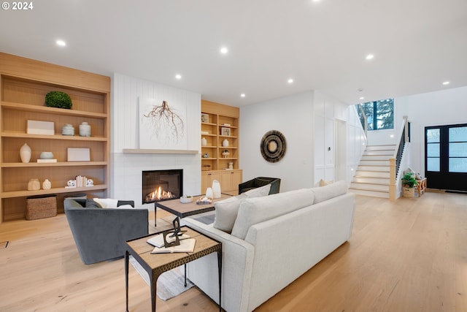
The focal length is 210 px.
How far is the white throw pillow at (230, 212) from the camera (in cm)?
186.0
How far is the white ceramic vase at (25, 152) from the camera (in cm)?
380.1
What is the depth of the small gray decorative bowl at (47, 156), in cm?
398.0
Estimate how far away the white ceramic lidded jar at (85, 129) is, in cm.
430.1
